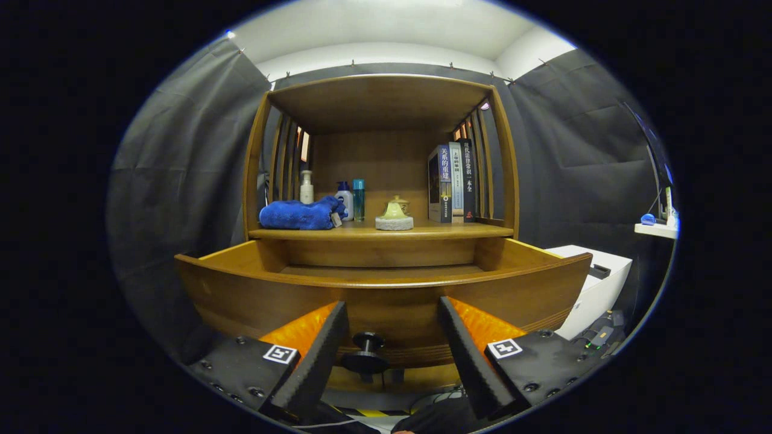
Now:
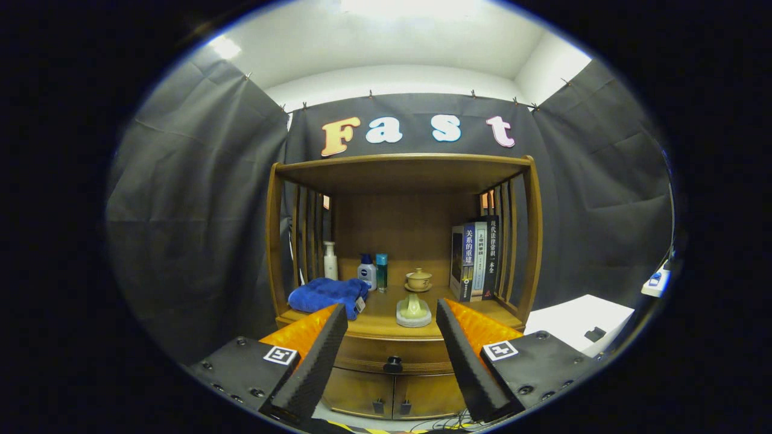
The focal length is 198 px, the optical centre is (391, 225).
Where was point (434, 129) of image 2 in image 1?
hidden
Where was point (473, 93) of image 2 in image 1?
[451, 65]
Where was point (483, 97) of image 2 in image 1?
[460, 69]
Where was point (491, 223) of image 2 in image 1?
[465, 144]
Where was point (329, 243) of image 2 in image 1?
[306, 172]
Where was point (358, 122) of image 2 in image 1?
hidden
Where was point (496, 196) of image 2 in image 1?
[467, 127]
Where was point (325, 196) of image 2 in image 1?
[306, 133]
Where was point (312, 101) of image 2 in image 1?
[296, 71]
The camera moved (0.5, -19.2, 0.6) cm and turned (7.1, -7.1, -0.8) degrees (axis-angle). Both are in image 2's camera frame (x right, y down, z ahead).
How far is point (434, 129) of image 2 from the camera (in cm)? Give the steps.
Same point in image 1: hidden, so can't triangulate
Depth by eye ≈ 110.3 cm
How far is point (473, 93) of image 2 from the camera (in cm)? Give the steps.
Same point in image 1: (451, 65)
Lens distortion: too large to triangulate
Depth by eye ≈ 107.3 cm
